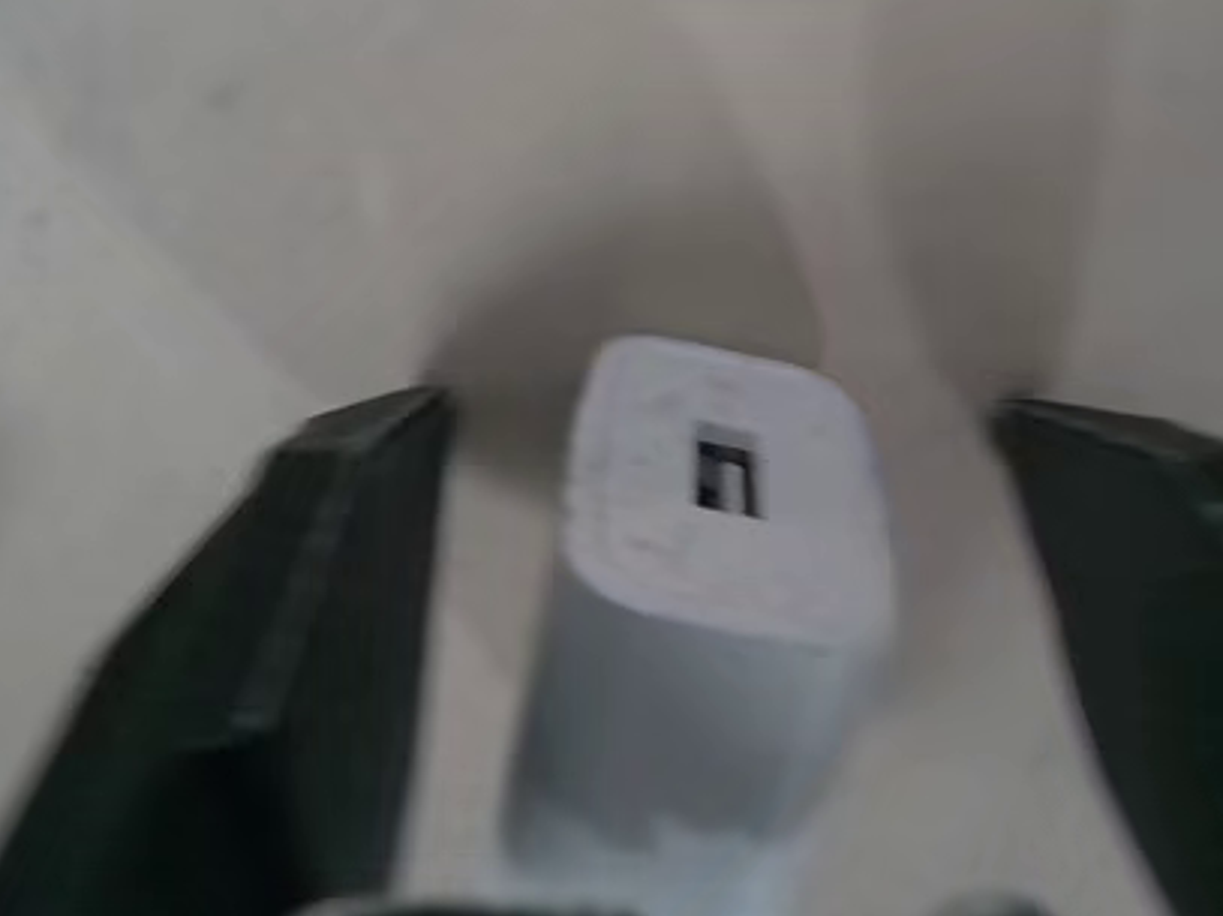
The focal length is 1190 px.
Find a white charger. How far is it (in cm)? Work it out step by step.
Location: (719, 629)
Opposite edges: (540, 646), (860, 704)
Size in pixels = √((860 - 540)² + (704 - 646)²) = 325 px
Actual size ≈ 2.3 cm
Depth = focal length · actual size / size in pixels = 1190 · 2.3 / 325 = 8.4 cm
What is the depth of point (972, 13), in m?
0.090
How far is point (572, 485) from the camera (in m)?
0.087
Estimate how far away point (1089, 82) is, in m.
0.092
